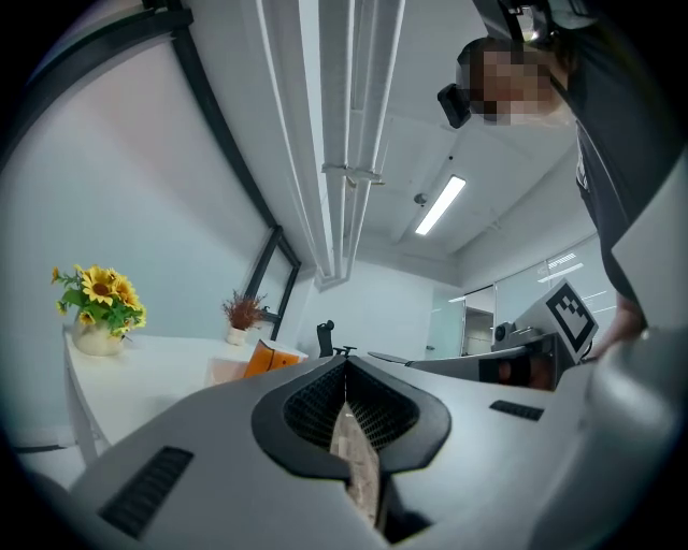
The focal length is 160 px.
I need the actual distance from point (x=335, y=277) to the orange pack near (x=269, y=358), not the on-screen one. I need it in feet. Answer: 10.4
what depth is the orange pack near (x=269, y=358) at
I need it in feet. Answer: 0.8
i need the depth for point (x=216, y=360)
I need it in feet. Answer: 0.8
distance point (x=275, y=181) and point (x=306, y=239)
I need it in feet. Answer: 2.5
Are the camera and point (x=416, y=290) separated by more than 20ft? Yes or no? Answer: No
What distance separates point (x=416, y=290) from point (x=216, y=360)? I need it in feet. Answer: 12.0
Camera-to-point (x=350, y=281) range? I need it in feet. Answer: 11.2
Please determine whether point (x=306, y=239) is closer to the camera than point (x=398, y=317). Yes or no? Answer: Yes
